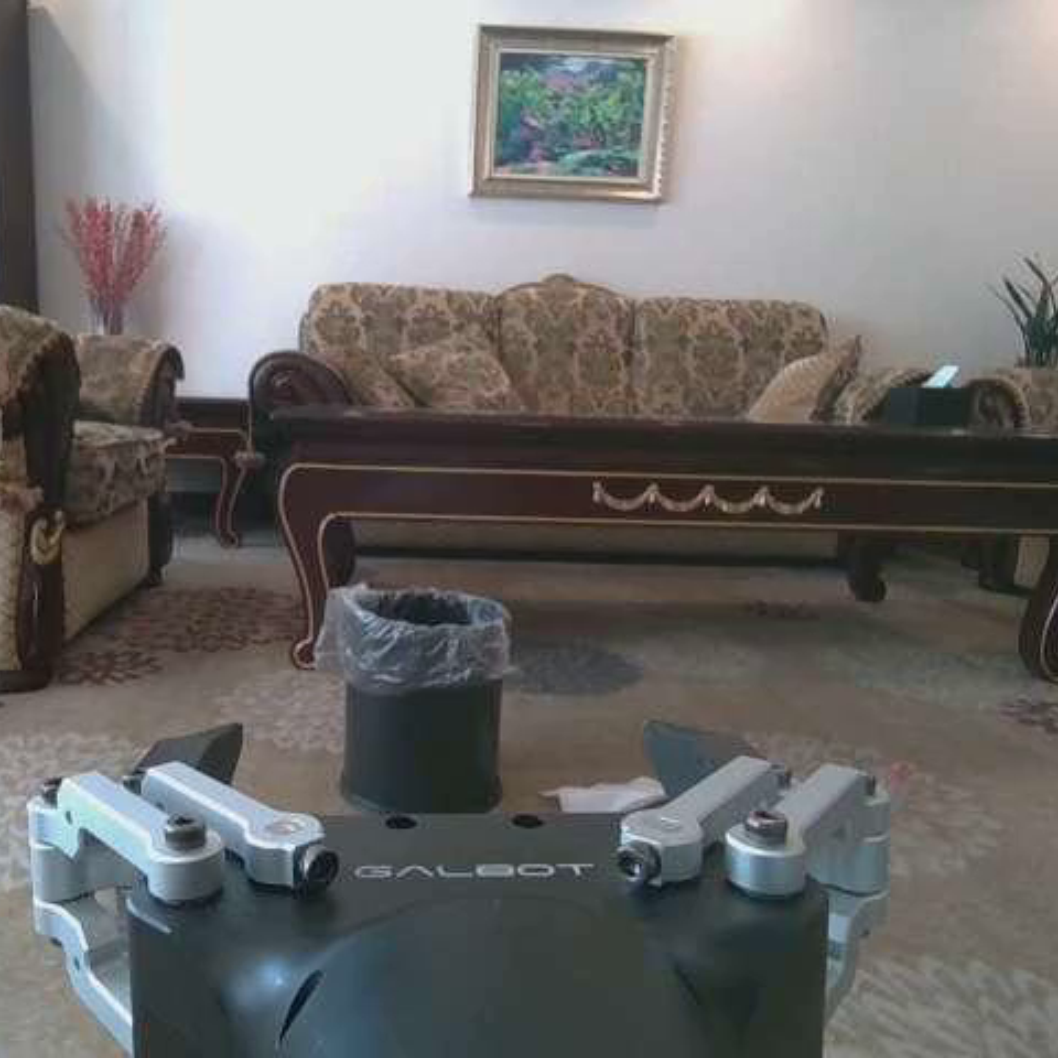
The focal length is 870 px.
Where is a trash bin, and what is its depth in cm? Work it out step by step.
Position in the image: (419, 655)
Edge pixels: (347, 698), (499, 704)
Span in pixels = sqrt((499 - 347)**2 + (704 - 698)**2) = 152 px
Actual span ~ 20.0 cm
Depth = focal length * actual span / span in pixels = 870 * 20.0 / 152 = 114.5 cm
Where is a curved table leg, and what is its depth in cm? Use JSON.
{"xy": [1037, 629], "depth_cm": 176.9}
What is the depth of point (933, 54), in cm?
352.6
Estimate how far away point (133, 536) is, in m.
2.131
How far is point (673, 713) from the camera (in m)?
1.555
